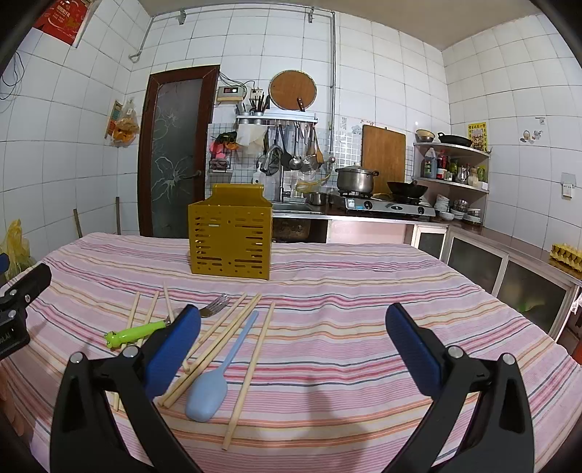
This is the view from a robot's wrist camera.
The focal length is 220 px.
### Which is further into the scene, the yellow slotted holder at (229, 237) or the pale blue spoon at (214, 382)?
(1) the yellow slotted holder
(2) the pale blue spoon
1

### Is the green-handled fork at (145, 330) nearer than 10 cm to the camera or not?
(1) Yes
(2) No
2

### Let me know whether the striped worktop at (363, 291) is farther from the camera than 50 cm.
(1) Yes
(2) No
2

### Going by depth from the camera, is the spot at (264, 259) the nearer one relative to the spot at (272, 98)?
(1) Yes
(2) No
1

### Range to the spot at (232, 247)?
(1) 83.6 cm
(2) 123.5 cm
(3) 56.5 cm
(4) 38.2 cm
4

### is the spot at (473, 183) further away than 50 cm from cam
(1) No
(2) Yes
2

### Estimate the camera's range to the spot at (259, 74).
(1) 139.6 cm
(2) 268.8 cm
1

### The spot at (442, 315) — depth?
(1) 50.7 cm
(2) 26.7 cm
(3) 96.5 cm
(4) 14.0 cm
2

